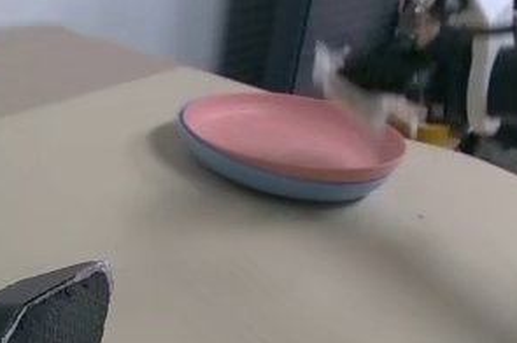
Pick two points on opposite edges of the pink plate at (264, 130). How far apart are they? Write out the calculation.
Actual span ≈ 18.8 cm
Edges: (182, 117), (403, 154)
Apparent span = √((403 − 182)² + (154 − 117)²) = 224 px
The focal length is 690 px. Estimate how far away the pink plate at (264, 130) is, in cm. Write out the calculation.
Depth = focal length × actual span / apparent span = 690 × 18.8 / 224 = 57.9 cm
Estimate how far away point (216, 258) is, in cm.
42.7
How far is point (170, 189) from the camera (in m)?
0.499
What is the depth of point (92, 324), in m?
0.098
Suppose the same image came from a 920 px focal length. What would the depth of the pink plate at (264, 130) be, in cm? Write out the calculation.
Depth = focal length × actual span / apparent span = 920 × 18.8 / 224 = 77.2 cm
